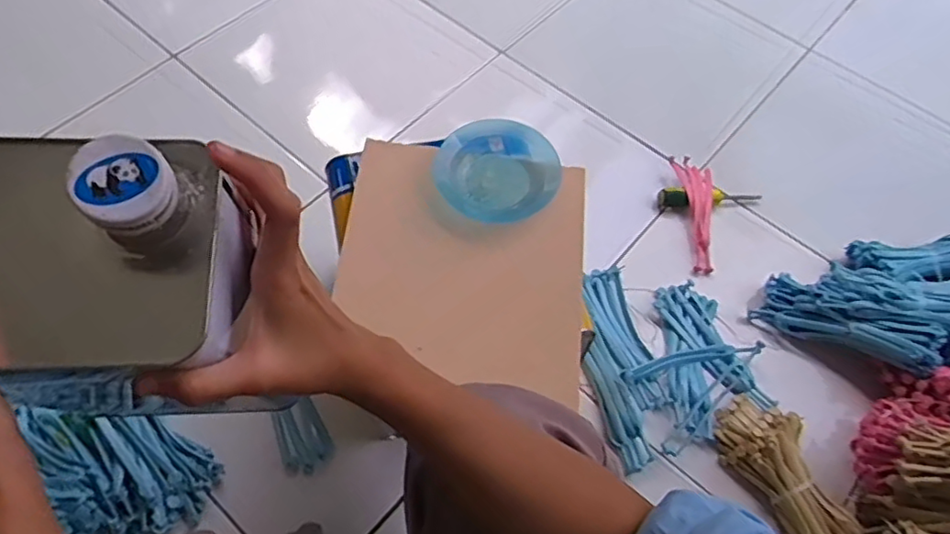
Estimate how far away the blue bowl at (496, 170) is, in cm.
67.0
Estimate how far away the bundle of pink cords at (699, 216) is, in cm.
95.5
